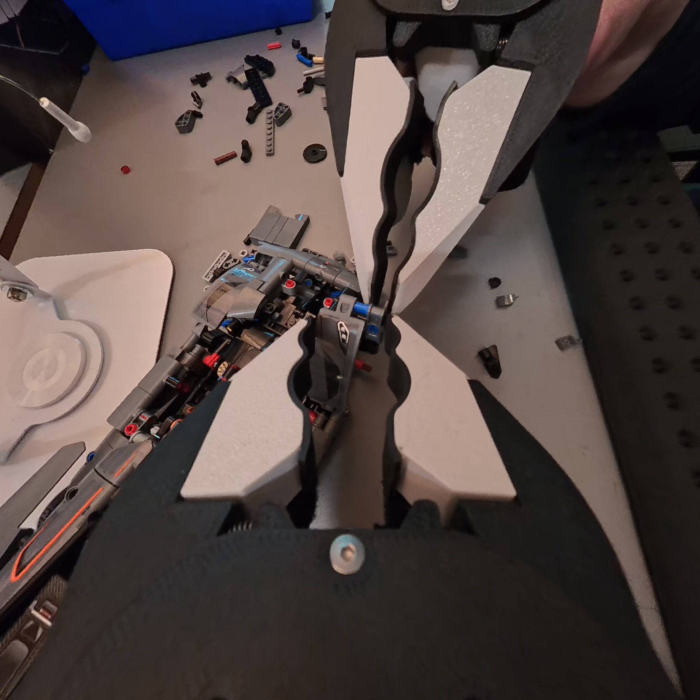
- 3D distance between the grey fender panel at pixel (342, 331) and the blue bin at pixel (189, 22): 47.6 centimetres
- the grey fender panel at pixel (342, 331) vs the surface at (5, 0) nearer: the grey fender panel at pixel (342, 331)
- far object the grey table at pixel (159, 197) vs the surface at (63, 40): the surface at (63, 40)
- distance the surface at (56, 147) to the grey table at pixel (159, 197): 16.5 centimetres
